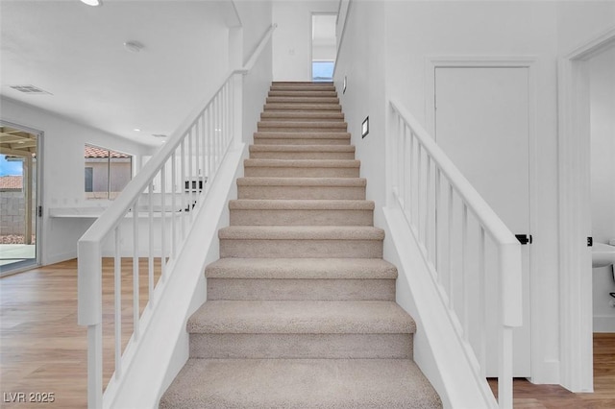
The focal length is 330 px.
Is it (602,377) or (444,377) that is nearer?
(444,377)

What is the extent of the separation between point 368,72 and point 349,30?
4.90 feet

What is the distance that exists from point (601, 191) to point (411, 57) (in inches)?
96.7

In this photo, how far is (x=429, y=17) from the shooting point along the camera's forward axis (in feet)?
7.03

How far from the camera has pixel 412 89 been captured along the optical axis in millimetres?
2154

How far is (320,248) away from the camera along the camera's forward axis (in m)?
2.10

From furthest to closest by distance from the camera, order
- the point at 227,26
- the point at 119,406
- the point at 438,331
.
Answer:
the point at 227,26 > the point at 438,331 > the point at 119,406

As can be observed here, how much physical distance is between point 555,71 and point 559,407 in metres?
2.04

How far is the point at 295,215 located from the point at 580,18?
6.99ft

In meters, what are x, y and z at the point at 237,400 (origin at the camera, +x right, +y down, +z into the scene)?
(-0.26, 0.72, 1.22)

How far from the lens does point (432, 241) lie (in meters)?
2.10

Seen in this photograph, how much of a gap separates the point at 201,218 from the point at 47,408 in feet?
4.05

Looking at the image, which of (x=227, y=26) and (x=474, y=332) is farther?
(x=227, y=26)

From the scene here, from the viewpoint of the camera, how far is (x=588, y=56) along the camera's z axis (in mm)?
2033

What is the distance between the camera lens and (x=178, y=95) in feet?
16.8

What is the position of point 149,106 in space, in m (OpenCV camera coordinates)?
(-2.63, -1.64, 5.55)

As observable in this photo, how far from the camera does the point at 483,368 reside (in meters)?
1.15

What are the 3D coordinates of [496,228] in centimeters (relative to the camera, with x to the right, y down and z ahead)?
(62, 8, 109)

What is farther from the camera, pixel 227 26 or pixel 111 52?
pixel 111 52

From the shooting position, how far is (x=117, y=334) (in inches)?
45.6

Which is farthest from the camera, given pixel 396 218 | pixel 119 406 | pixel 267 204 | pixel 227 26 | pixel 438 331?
pixel 227 26

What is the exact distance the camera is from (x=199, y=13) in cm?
296

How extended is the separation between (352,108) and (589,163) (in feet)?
6.75
